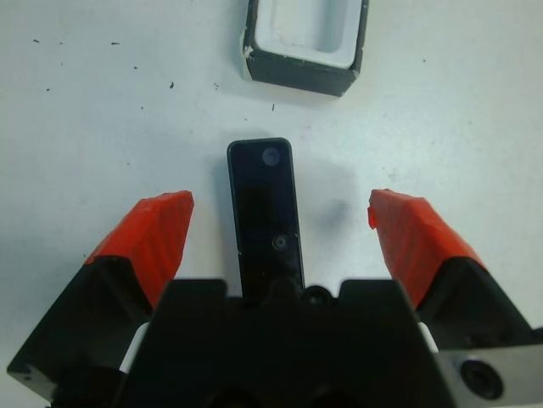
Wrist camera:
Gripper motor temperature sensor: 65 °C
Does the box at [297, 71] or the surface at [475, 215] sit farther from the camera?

the surface at [475, 215]

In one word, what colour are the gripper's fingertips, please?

Red

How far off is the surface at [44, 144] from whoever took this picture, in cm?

approximately 11.2 centimetres

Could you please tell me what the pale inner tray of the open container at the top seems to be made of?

It seems to be plastic

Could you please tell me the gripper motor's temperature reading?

It is 65 °C

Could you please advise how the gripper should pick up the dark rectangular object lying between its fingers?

Please grip it gently by its two long sides so its glossy face isn't scratched.

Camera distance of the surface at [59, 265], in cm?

approximately 11.5 centimetres

